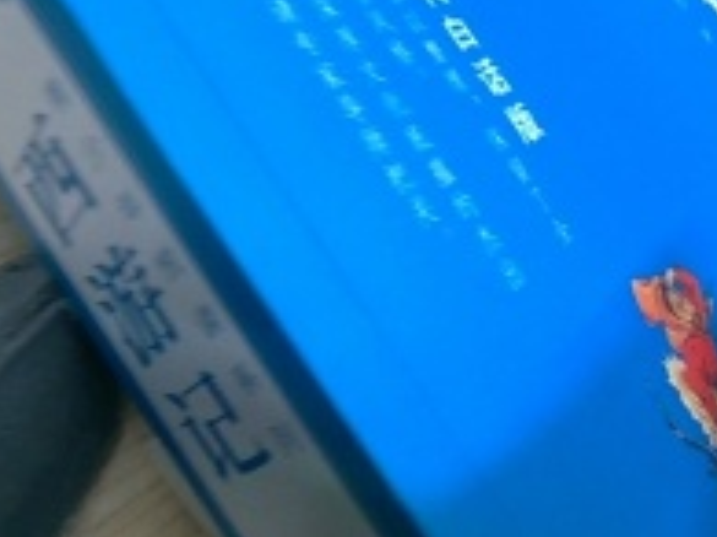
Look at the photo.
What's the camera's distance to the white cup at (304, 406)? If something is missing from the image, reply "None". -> None
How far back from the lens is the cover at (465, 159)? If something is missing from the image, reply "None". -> Maybe 8.1 cm.
